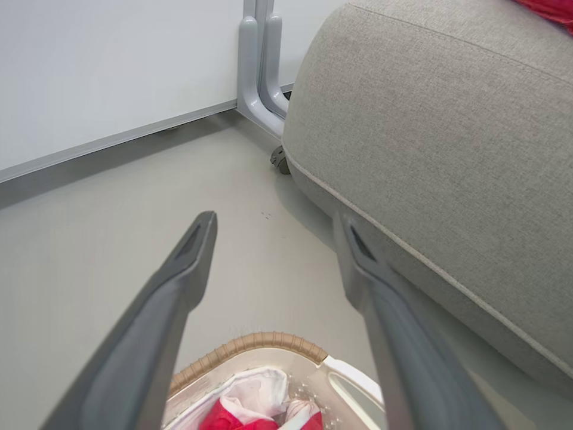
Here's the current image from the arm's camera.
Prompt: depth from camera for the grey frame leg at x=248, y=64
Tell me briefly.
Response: Approximately 559 millimetres.

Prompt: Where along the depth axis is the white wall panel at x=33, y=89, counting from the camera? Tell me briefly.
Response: Depth: 345 millimetres.

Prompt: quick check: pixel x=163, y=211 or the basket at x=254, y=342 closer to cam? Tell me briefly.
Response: The basket at x=254, y=342 is closest.

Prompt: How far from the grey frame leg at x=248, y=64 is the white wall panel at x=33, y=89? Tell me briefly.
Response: Around 362 millimetres, point to point.

